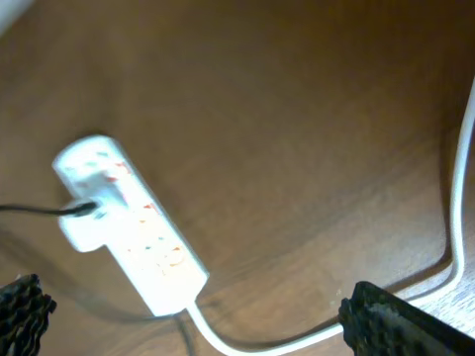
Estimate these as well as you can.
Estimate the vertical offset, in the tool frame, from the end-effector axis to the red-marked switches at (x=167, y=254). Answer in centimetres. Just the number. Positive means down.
+13.9
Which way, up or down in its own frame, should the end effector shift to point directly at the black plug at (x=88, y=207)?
down
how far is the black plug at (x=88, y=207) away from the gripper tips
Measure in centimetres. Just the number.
24.2
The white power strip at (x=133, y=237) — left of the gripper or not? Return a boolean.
true
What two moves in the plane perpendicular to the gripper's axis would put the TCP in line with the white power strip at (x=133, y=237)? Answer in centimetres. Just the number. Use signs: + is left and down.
[+7.1, +12.7]
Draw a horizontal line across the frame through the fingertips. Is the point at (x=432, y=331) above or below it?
below
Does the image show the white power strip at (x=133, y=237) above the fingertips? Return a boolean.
true
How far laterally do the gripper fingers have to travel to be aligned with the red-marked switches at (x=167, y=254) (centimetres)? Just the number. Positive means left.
+3.3
